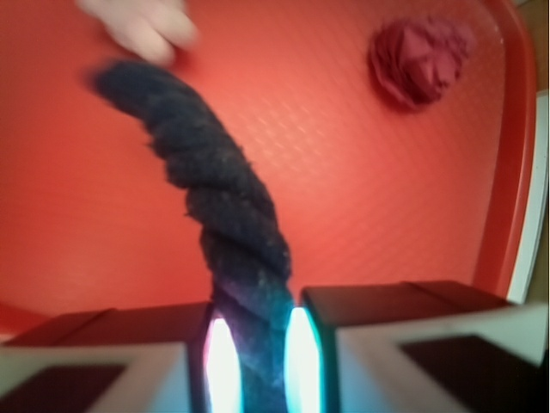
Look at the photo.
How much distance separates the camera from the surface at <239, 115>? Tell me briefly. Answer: Looks like 0.163 metres.
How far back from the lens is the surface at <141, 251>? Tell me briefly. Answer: About 0.169 metres.
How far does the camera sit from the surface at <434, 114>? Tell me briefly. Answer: Maybe 0.168 metres.
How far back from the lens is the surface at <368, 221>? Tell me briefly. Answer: Close to 0.173 metres.
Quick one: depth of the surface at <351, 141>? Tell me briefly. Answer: The surface at <351, 141> sits about 0.168 metres away.
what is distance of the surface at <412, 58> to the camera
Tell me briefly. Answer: Looks like 0.129 metres.
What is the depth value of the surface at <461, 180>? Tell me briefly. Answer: Its depth is about 0.173 metres.
